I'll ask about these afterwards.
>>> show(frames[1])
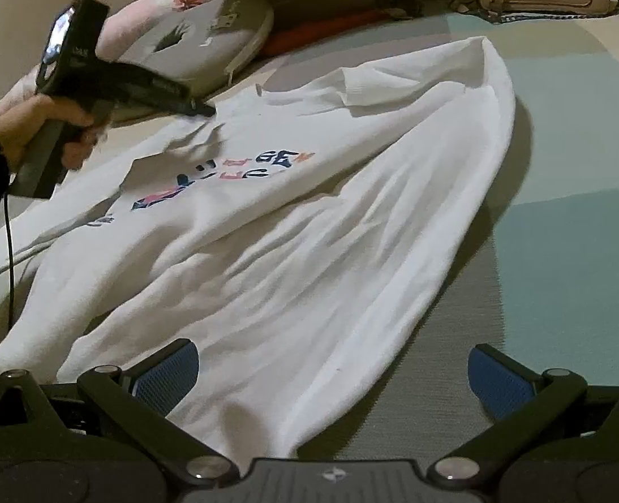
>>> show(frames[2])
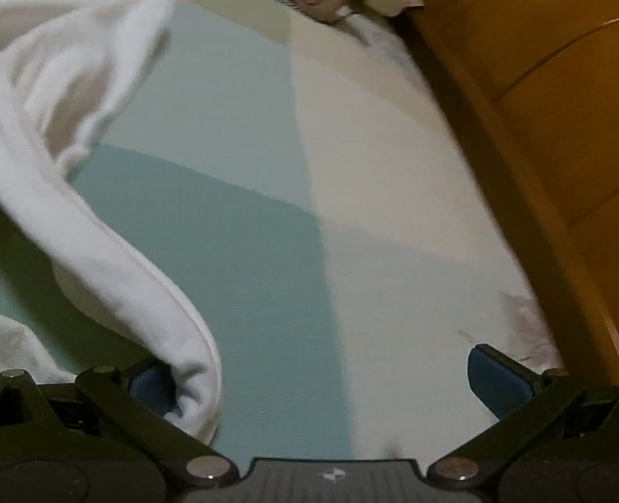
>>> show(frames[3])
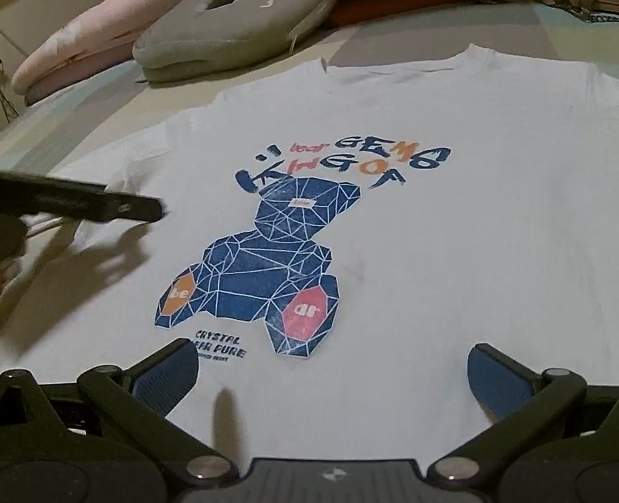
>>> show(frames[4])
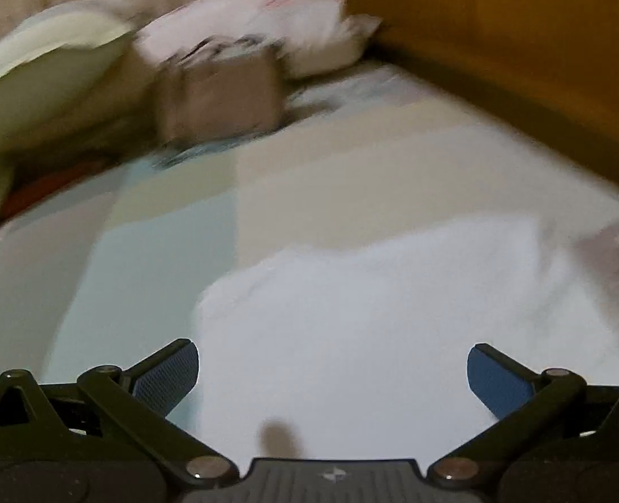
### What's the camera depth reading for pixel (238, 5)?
736 millimeters

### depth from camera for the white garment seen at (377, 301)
272 millimeters

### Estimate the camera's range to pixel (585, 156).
340 millimeters

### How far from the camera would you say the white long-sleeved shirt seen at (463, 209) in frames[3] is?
208 millimeters

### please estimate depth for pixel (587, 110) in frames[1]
265 millimeters

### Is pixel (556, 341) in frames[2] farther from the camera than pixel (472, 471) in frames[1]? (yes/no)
yes

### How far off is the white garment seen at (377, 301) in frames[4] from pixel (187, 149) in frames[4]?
471 millimeters

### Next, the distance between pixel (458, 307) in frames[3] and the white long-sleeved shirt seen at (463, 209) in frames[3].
63 millimeters

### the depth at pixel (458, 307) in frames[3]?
168 millimeters

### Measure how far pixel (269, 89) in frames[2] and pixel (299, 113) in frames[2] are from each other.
35 millimeters

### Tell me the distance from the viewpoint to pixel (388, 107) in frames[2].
507 millimeters

